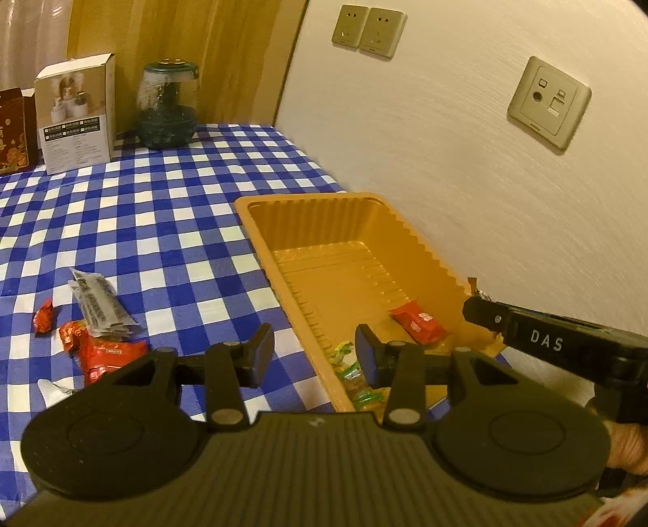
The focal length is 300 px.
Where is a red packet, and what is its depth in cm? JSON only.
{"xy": [418, 322], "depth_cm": 30.7}
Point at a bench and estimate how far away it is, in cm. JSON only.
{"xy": [162, 228], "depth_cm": 35.5}
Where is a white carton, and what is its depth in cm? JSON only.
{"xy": [75, 117], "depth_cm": 33.9}
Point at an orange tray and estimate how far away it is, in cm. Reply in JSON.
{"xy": [425, 250], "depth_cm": 35.6}
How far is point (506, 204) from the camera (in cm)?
30.9
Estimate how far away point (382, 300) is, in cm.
36.0
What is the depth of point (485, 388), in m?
0.064
